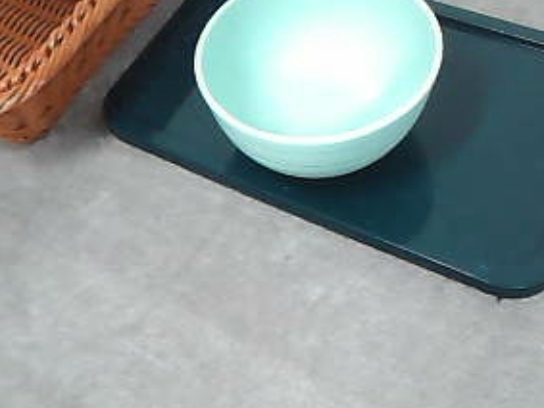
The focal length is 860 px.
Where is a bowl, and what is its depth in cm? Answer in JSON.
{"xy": [320, 60], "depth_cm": 47.3}
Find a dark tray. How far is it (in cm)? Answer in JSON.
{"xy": [487, 197], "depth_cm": 43.3}
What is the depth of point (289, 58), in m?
0.472
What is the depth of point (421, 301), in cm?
41.3
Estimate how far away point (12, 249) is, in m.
0.460
